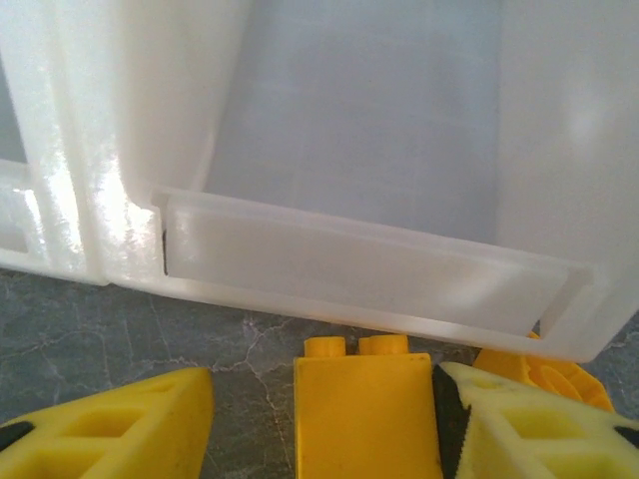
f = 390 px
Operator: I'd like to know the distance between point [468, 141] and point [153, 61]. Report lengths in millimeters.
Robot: 111 mm
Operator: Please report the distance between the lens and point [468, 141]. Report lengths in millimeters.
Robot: 144 mm
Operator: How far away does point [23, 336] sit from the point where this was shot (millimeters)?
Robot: 116 mm
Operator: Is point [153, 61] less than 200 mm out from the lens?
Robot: yes
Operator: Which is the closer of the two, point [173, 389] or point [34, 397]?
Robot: point [173, 389]
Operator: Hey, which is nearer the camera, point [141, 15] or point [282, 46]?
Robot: point [141, 15]
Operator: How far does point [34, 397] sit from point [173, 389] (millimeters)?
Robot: 64 mm
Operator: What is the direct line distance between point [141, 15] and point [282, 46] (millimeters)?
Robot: 90 mm
